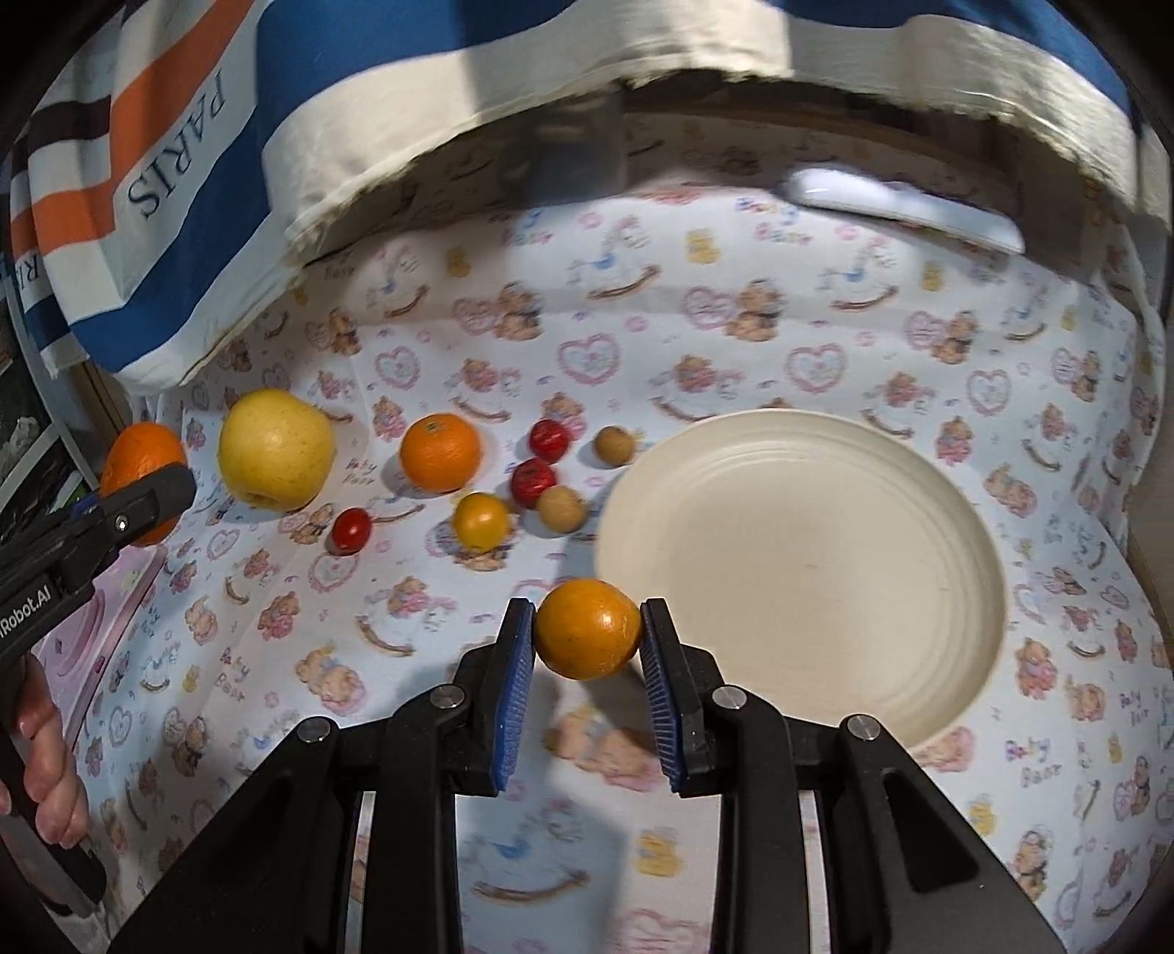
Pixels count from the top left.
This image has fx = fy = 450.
If this image loads line by line from the bottom up, which of the orange @ 585,624 or the tomato @ 532,475 appears on screen first?
A) the orange
B) the tomato
=> A
Which half of the photo could be discarded by mistake without losing the part of the plate @ 837,577, right or left?
A) left
B) right
=> A
Which side of the image has the plate @ 837,577 in it, left or right?
A) right
B) left
=> A
